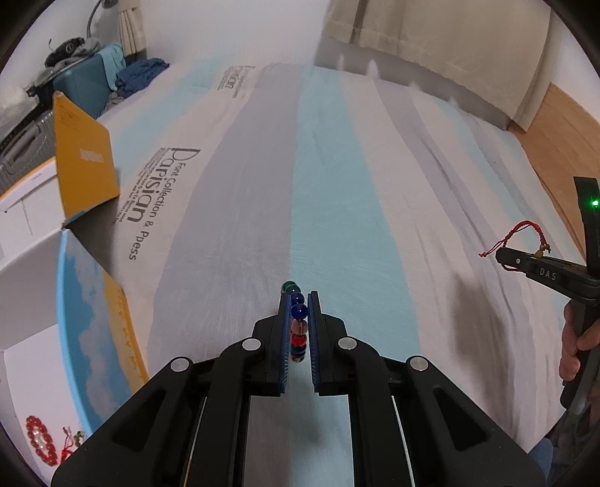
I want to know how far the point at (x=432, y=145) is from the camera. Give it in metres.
The distance from the camera to the point at (x=432, y=145) is 0.54 m.
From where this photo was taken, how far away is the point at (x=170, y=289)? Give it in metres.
Measured from the camera, the point at (x=170, y=289) is 0.22 m away.
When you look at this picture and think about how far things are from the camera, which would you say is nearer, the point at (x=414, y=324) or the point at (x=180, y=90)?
Depth-wise, of the point at (x=414, y=324) and the point at (x=180, y=90), the nearer is the point at (x=414, y=324).
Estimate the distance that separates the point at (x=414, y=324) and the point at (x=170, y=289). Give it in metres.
From the point at (x=414, y=324) to the point at (x=170, y=289) it is 0.28 m.
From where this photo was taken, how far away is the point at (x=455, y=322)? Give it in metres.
In camera coordinates, the point at (x=455, y=322) has a depth of 0.24 m.
